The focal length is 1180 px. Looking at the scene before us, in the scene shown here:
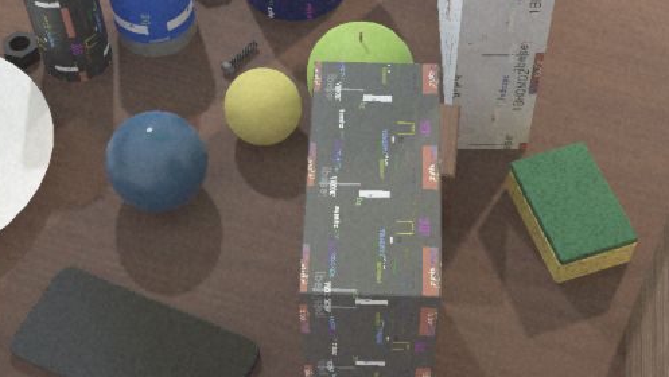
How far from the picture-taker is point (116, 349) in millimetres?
777

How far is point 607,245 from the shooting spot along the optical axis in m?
0.792

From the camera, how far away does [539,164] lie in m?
0.834

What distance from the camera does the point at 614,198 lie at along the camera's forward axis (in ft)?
2.675

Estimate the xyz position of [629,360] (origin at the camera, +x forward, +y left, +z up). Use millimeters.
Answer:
(757, -192, -112)

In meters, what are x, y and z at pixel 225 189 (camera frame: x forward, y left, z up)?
(0.863, 0.080, -0.001)

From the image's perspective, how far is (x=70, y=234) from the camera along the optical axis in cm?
84.1

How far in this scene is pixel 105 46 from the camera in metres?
0.916

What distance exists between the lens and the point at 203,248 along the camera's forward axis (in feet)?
2.732

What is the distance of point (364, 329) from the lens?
589 mm

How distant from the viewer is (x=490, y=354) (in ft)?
2.554
